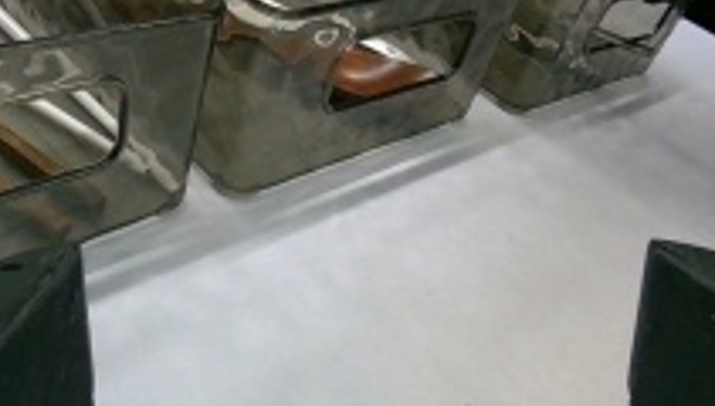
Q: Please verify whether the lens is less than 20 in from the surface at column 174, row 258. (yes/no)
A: yes
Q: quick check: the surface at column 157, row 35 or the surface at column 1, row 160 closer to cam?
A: the surface at column 157, row 35
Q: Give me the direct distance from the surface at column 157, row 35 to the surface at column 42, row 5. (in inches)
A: roughly 4.7 in
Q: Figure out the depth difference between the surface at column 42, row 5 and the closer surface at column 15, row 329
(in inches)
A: roughly 8.4 in
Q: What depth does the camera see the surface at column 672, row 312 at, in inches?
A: roughly 3.7 in
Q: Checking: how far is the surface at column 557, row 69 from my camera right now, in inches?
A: roughly 15.1 in
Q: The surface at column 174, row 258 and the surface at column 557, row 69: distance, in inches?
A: roughly 9.2 in
